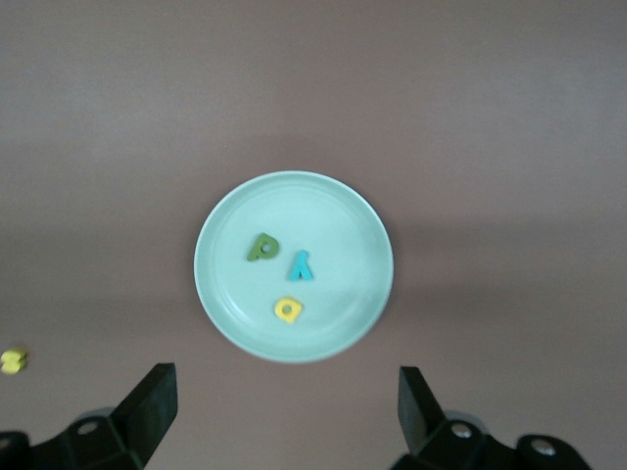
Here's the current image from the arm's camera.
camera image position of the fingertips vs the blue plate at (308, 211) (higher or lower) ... lower
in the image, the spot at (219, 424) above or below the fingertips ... below
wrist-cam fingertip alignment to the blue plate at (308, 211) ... right 0.5 centimetres, up 5.9 centimetres
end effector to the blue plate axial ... 23.2 centimetres
